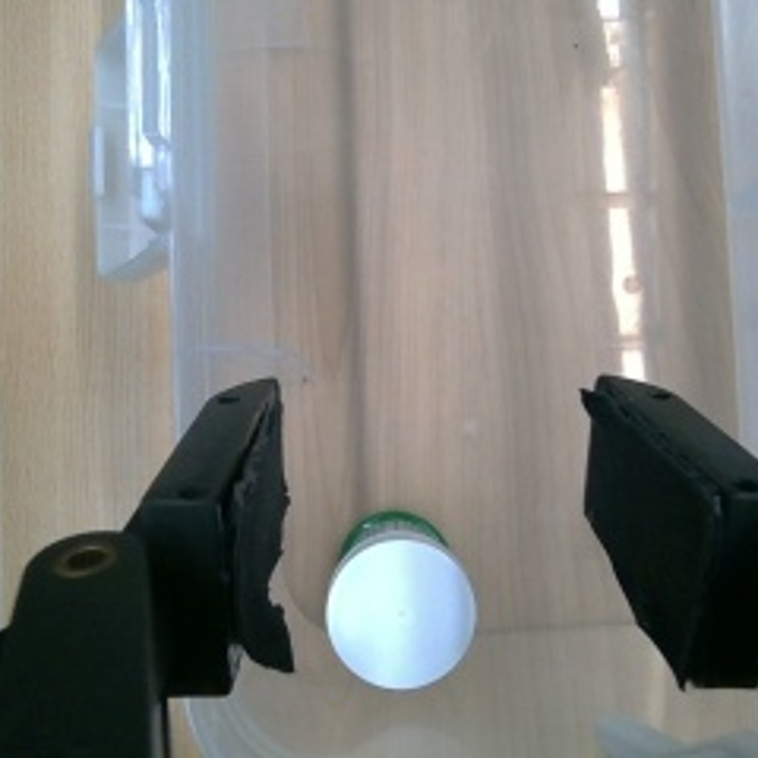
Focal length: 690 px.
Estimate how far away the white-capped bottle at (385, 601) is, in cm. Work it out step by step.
Physical size ~ 4.0 cm
Edges: (326, 601), (475, 601)
Apparent size = 475 - 326 = 149 px
Distance = focal length * physical size / apparent size = 690 * 4.0 / 149 = 18.5 cm
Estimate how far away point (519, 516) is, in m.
0.242
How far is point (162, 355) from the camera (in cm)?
24.4
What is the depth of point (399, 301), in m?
0.245
